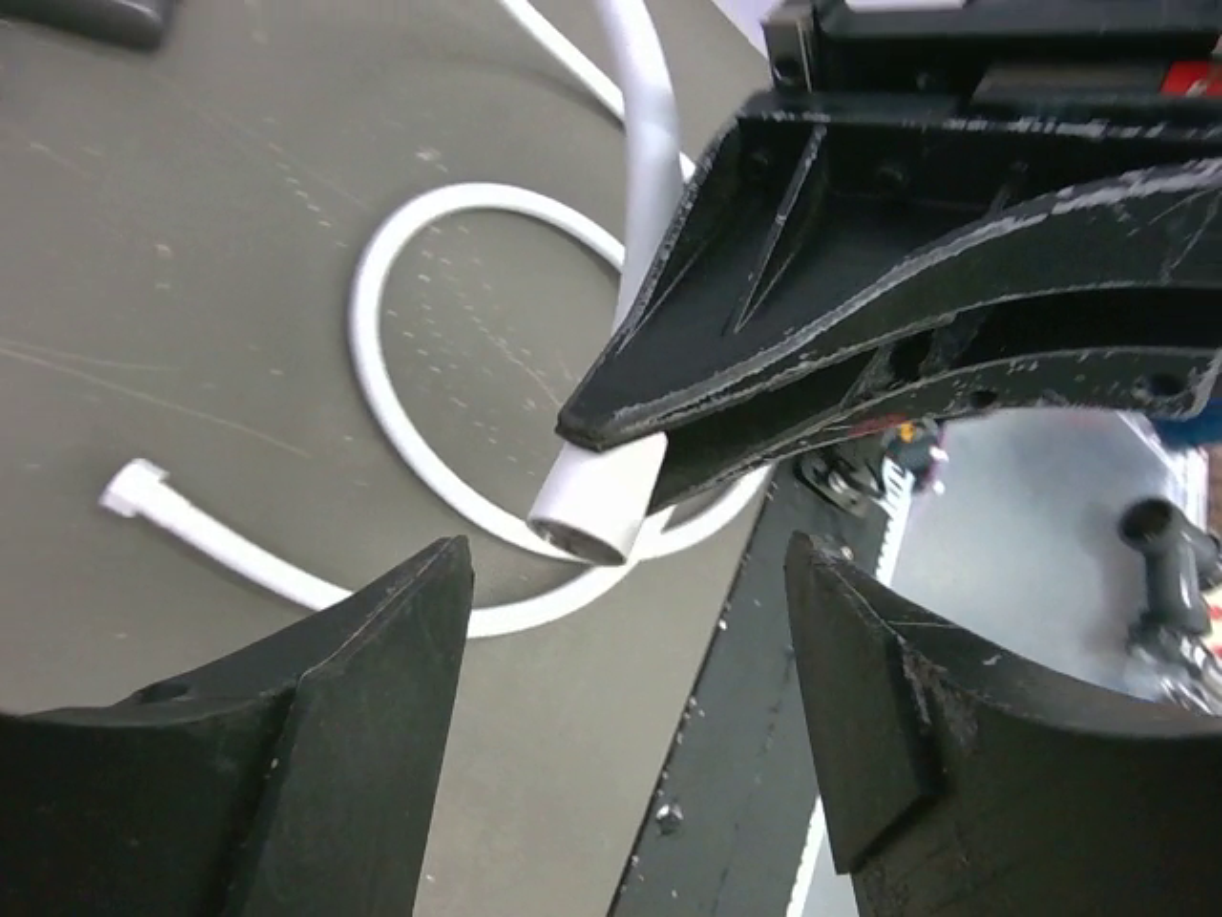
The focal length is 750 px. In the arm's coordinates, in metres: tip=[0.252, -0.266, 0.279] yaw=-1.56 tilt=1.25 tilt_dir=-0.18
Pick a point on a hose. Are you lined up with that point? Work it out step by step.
Hose: pixel (138, 491)
Spot straight below the gripper: (624, 555)
Error right in the image ≈ -0.106 m
Error up in the image ≈ 0.058 m
Image right, in the arm's axes = (cos(yaw), sin(yaw)) = (cos(-1.56), sin(-1.56)) = (0.011, -1.000)
Image up, in the arm's axes = (-sin(yaw), cos(yaw)) = (1.000, 0.011)
Move = error right × image right + error up × image up = -0.106 × (0.011, -1.000) + 0.058 × (1.000, 0.011) = (0.057, 0.107) m
Target = tip + move = (0.252, -0.266) + (0.057, 0.107) = (0.309, -0.159) m
Length of the move = √(0.057² + 0.107²) = 0.121 m
Lined up (within 0.02 m)? 0.121 ≥ 0.02, so no
